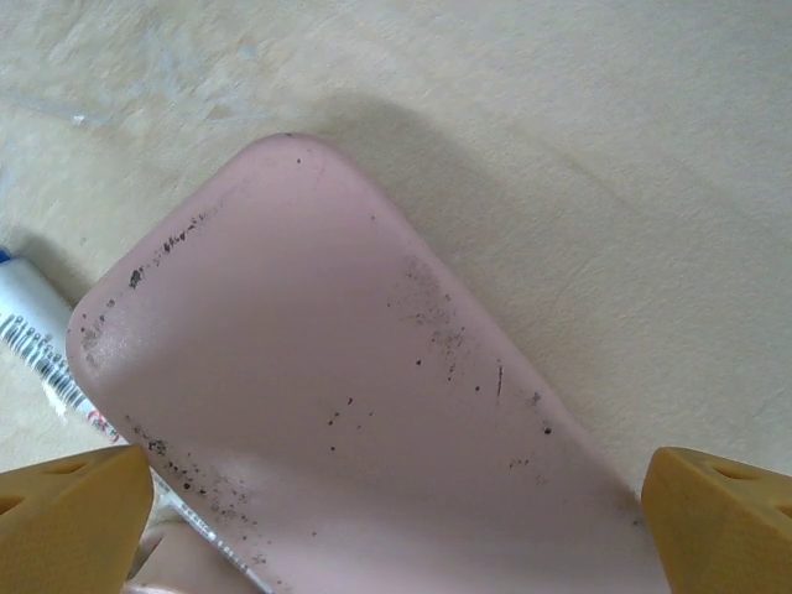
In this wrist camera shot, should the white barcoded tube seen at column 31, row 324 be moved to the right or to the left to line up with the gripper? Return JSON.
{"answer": "right"}
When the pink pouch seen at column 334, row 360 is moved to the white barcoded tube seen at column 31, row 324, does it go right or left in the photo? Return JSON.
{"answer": "left"}
